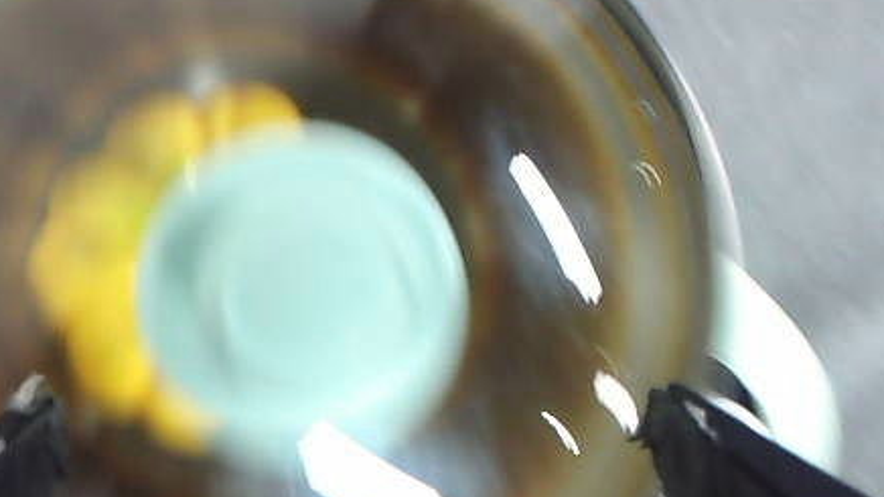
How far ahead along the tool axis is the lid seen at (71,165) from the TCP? Around 5 centimeters
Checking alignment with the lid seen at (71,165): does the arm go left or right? Left
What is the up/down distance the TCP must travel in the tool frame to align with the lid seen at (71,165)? 2 centimeters up
